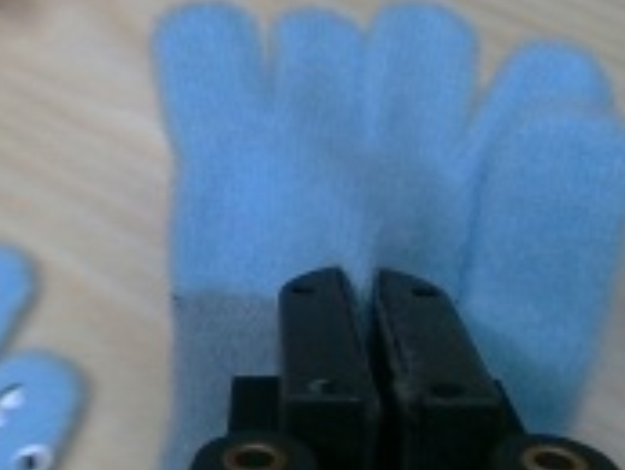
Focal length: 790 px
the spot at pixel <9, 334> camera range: 162 mm.
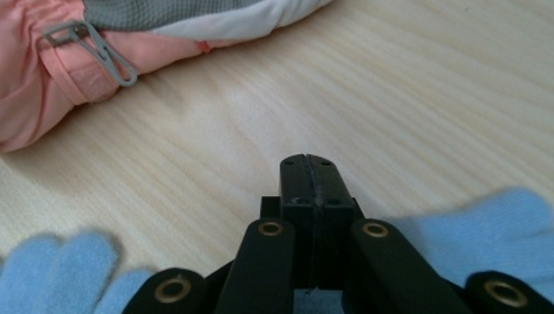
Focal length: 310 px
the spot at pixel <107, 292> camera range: 112 mm.
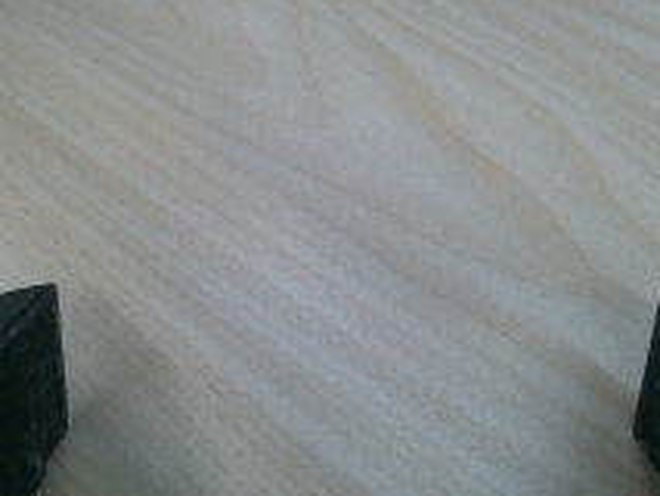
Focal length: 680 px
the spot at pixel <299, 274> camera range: 113 mm.
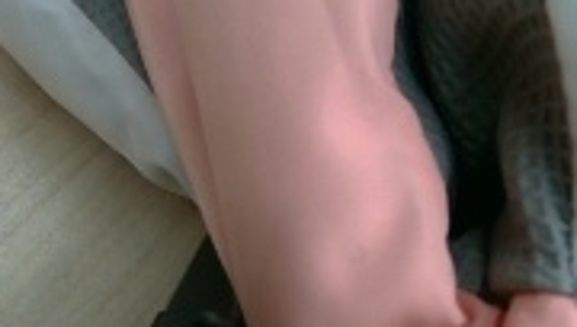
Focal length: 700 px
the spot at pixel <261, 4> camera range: 65 mm.
